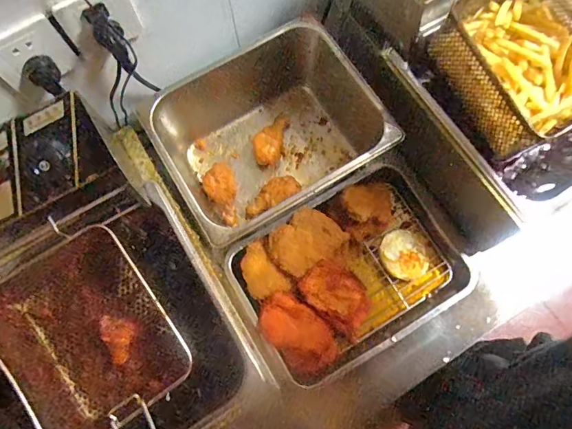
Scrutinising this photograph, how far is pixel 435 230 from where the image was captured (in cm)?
71.5

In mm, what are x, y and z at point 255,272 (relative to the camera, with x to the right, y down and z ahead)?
(-47, 89, 662)

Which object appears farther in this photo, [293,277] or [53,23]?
[293,277]

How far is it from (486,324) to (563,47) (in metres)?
0.424

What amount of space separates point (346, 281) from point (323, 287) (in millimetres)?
38

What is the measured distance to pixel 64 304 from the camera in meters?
0.601

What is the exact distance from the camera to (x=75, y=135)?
515 mm

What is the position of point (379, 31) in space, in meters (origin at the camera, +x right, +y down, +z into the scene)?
(0.141, -0.276, 0.652)

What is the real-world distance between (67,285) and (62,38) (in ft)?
1.058

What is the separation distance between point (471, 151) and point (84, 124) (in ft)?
1.651

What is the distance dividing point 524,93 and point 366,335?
1.369ft

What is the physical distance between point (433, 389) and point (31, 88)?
27.04 inches

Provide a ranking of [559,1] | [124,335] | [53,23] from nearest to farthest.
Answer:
[53,23]
[124,335]
[559,1]

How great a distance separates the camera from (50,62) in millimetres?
522

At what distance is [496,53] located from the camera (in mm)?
619

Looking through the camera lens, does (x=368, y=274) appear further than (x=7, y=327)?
Yes

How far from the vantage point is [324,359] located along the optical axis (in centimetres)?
66.4

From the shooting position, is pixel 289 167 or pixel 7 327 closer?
pixel 7 327

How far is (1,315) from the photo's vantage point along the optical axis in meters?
0.575

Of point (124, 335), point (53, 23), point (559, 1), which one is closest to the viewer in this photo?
point (53, 23)

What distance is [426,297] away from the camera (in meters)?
0.694

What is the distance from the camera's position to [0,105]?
53.2 centimetres

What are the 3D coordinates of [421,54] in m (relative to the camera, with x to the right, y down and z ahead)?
(0.199, -0.235, 0.636)
